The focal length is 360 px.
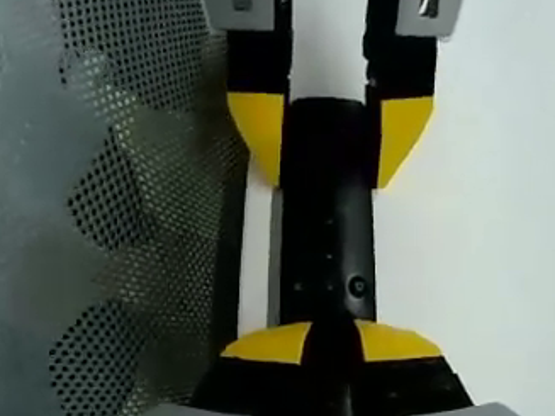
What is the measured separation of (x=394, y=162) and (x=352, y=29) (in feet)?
0.336

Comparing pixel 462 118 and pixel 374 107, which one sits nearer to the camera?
pixel 374 107

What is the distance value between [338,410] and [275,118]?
0.120 m

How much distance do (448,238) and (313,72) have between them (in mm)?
114

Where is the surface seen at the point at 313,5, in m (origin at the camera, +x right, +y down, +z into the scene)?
(0.020, -0.128, 0.201)

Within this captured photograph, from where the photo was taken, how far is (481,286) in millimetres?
148

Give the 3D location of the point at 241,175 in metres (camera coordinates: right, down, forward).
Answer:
(-0.018, -0.016, 0.176)

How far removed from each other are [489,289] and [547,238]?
4.6cm

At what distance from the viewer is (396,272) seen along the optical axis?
154mm

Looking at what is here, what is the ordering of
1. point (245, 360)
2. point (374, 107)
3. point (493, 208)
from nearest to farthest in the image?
1. point (245, 360)
2. point (374, 107)
3. point (493, 208)

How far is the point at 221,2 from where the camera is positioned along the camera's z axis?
0.105m

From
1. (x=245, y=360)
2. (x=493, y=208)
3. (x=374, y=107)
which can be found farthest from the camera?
(x=493, y=208)

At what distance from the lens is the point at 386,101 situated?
0.123m

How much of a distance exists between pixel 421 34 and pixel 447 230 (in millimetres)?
94

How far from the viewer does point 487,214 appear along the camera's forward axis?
6.16 inches

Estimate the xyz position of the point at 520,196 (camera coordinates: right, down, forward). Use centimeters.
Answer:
(12.7, -0.3, 15.7)

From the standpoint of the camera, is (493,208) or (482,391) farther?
(493,208)

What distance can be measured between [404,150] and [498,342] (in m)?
0.104

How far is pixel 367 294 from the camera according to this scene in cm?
14.2

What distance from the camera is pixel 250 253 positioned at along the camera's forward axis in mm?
160

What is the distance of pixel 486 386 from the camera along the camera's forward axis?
0.134 m

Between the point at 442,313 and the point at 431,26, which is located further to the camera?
the point at 442,313

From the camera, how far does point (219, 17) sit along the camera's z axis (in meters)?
0.109
